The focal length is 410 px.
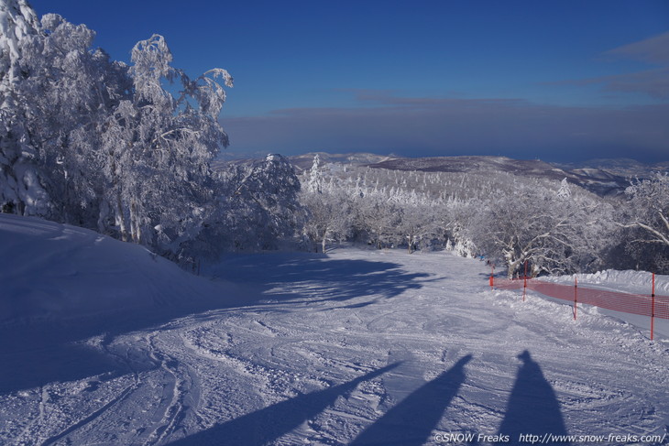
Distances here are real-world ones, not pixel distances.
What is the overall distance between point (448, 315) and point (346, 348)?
5051 millimetres

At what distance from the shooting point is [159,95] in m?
15.2

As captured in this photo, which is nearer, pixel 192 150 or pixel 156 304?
pixel 156 304

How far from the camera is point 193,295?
11.9 meters

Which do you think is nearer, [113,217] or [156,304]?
[156,304]

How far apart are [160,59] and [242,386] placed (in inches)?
554

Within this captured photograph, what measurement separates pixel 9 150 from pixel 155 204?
199 inches

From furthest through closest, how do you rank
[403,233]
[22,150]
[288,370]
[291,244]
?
[403,233] → [291,244] → [22,150] → [288,370]

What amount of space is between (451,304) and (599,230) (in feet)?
60.0

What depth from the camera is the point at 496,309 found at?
40.5 feet

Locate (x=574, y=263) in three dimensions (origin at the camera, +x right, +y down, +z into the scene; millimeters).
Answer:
(16700, 2810, 28688)

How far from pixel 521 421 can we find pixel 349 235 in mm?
55657

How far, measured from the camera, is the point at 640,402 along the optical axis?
4938mm

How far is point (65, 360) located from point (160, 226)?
1244 cm

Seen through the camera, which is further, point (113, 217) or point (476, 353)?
point (113, 217)

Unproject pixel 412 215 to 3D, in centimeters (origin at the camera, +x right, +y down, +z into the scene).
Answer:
(1140, -107, 5991)

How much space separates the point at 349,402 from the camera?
4.62 metres

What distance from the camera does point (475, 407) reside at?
15.2ft

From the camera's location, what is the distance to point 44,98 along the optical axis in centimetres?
1473

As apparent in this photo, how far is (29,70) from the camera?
14906 millimetres

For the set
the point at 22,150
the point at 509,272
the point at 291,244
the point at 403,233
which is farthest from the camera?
the point at 403,233

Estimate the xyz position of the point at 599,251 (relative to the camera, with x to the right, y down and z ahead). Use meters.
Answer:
(17.58, 1.88, 27.28)

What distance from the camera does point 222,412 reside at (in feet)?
13.9
